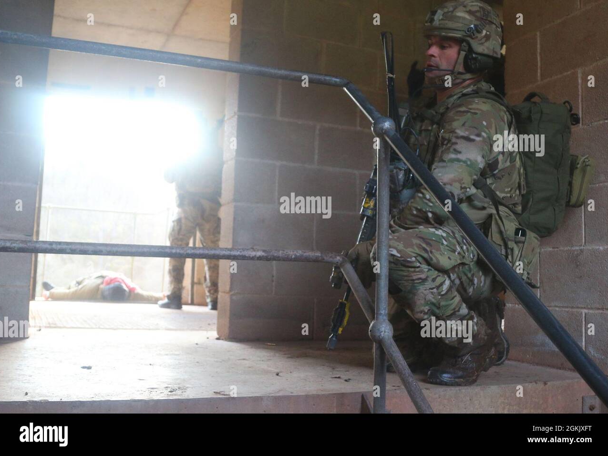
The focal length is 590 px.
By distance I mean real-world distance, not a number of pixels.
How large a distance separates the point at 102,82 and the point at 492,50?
5.94 meters

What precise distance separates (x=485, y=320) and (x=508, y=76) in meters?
1.28

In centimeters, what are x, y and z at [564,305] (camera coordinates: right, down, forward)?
(112, 33, 252)

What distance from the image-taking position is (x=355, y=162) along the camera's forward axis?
138 inches

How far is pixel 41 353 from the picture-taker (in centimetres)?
244

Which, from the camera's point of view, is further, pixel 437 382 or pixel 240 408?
pixel 437 382

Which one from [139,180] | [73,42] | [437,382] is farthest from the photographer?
[139,180]

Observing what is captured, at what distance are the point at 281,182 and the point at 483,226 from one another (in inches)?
57.3

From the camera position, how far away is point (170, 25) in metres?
6.02

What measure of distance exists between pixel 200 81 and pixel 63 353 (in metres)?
5.36

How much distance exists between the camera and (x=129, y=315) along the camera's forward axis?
4.61m

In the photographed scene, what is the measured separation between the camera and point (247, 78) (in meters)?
3.29

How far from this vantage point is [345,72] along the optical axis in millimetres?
3542

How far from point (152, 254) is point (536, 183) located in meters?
1.53

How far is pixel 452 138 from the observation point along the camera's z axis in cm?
206

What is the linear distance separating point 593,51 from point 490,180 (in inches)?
31.8

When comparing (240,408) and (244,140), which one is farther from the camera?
(244,140)

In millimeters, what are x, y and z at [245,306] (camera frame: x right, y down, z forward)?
(-321, 429, 3218)

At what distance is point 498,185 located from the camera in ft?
7.16

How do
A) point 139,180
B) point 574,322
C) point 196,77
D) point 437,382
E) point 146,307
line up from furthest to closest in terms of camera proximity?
1. point 139,180
2. point 196,77
3. point 146,307
4. point 574,322
5. point 437,382
